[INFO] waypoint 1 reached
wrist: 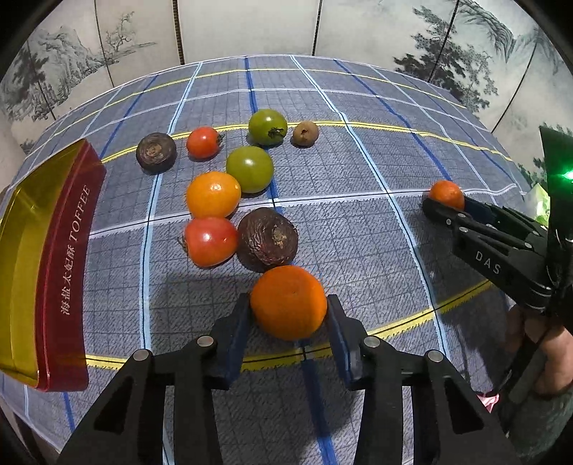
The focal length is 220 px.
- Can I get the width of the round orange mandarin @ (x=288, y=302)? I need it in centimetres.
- 3.8 centimetres
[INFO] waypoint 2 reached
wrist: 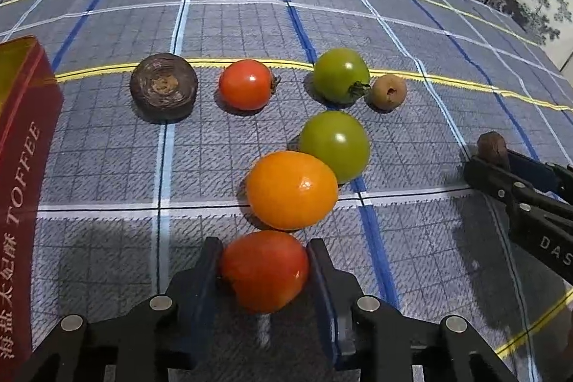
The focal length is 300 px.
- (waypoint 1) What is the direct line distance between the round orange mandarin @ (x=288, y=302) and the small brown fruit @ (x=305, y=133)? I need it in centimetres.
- 15.7 centimetres
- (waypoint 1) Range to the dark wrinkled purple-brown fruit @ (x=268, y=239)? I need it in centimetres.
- 12.3 centimetres
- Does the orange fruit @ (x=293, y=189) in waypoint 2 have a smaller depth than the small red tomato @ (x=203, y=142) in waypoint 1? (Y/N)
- Y
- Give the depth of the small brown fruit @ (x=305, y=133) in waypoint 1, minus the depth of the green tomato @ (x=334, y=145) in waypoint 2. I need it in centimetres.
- 5.2 centimetres
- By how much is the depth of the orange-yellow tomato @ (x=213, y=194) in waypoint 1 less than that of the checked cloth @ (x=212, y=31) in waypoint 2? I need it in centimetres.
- 9.5 centimetres
